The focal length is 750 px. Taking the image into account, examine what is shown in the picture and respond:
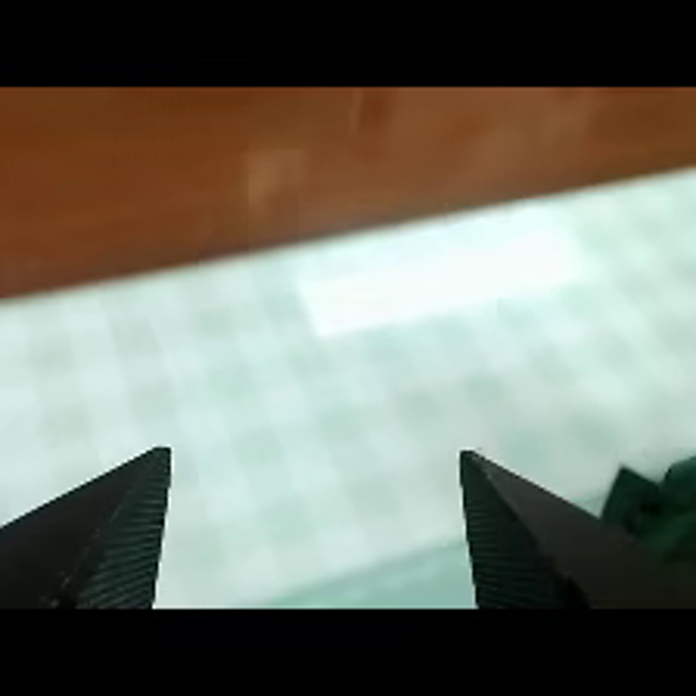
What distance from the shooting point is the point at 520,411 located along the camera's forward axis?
2.274ft

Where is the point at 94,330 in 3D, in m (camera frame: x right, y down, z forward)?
(-0.214, -0.027, 0.695)

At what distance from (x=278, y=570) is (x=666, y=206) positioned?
631 millimetres

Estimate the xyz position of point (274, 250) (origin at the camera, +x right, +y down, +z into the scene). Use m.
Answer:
(-0.051, -0.115, 0.777)

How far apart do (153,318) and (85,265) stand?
88 mm

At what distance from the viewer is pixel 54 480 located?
23.98 inches

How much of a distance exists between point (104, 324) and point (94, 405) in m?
0.088

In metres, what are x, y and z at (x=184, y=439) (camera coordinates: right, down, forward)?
(-0.120, 0.068, 0.642)

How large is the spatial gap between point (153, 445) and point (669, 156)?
695 millimetres

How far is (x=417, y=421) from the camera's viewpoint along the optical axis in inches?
26.60

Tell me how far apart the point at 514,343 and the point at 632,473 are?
0.543 ft

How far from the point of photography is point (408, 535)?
0.614m

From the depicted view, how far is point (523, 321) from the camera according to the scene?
0.757m

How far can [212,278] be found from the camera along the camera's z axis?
74.7 centimetres

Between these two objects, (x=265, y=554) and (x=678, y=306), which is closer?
(x=265, y=554)

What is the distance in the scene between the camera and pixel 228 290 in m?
0.740

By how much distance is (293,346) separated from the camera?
2.330ft

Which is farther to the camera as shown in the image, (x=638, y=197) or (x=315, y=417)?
(x=638, y=197)

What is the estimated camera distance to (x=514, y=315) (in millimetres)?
760

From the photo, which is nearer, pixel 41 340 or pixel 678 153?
pixel 41 340

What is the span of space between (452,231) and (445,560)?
374 mm
